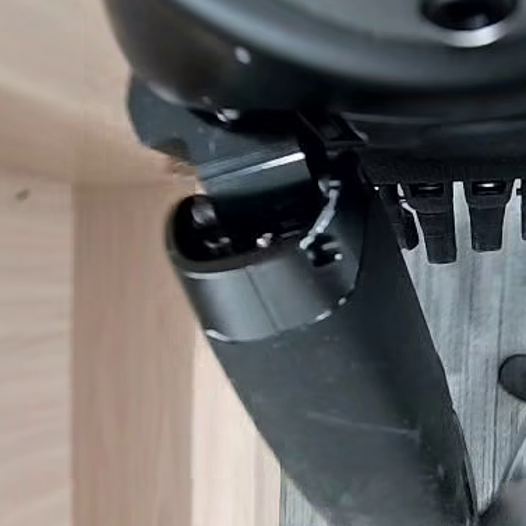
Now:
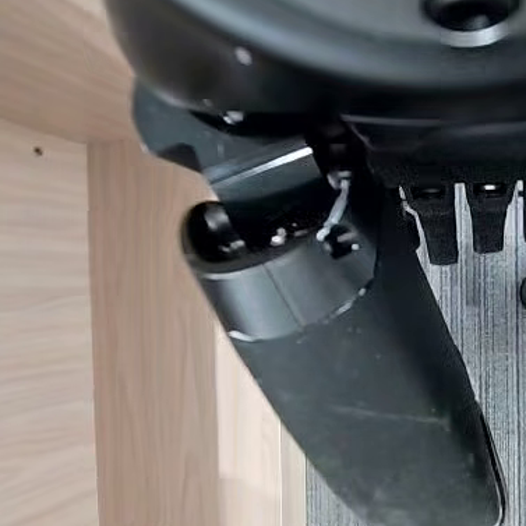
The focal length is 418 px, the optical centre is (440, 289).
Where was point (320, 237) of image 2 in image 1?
moved
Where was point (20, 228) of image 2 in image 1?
[2, 274]
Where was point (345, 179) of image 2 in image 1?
on the gripper
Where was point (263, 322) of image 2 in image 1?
moved
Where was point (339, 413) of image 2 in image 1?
moved
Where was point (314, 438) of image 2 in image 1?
on the gripper
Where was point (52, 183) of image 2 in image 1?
[37, 226]
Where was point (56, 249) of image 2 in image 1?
[39, 290]
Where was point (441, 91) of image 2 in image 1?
on the gripper
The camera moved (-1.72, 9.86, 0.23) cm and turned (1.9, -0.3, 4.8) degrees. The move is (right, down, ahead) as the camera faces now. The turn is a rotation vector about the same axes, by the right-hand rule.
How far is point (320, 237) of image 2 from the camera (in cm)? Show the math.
In image 1: it moved, so can't triangulate
Estimated depth ≈ 5.8 cm
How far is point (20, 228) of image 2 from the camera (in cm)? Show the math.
In image 1: (2, 274)
Lens distortion: small
Without the rotation = (2, 274) rotated by (-1.9, 0.3, -4.8) degrees = (7, 324)
Parallax in y = 324 - 228 = 96 px
Pixels from centre = 324 - 289 = 35 px
Depth = (focal length · move down - pixels from centre · move ahead) / parallax = (418 · 9.86 - 35 · 0.23) / 96 = (4121.48 - 8.05) / 96 = 4113.43 / 96 = 42.8 cm
